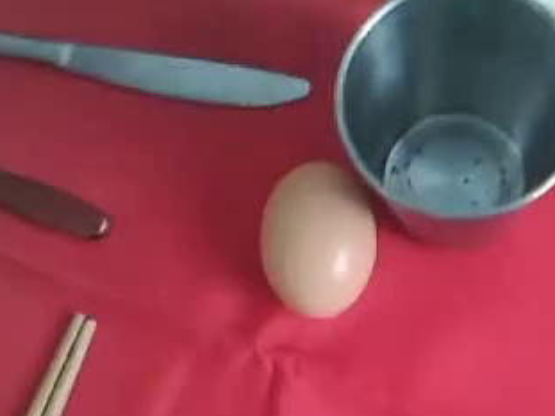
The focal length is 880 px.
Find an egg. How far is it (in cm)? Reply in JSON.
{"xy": [318, 224], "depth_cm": 30.7}
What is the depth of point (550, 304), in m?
0.333
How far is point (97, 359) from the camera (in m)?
0.342
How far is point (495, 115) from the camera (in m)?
0.334
